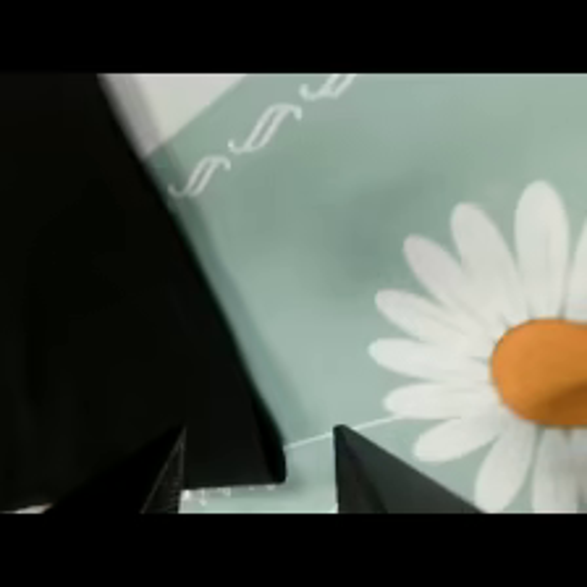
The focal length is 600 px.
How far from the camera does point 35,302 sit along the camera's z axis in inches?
13.07

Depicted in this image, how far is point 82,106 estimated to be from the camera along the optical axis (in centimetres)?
26.3

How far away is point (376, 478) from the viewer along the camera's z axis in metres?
0.152

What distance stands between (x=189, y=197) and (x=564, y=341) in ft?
0.502

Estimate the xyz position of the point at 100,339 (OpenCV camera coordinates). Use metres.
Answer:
(-0.081, 0.007, 0.314)

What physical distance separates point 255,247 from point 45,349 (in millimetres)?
161

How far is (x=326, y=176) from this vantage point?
8.59 inches

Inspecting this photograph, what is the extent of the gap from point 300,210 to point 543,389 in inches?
4.20

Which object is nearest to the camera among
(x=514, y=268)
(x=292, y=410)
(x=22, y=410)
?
(x=514, y=268)

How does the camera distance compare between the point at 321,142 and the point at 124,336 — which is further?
the point at 124,336

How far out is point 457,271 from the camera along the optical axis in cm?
20.6

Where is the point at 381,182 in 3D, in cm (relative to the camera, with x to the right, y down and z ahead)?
(4.4, -5.0, 20.8)

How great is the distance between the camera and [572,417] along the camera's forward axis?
20.2cm

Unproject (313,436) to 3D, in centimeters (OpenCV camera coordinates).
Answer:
(2.6, 4.9, 26.6)

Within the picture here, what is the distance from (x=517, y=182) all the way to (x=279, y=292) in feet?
0.325

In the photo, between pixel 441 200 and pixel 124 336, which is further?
pixel 124 336

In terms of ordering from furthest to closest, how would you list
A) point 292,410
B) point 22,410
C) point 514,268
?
point 22,410, point 292,410, point 514,268

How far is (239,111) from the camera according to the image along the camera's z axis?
9.05 inches

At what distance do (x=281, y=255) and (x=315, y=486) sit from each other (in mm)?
109

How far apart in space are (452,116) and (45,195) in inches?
7.70

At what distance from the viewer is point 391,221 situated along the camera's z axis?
0.692 feet

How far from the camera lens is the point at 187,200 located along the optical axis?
10.07 inches
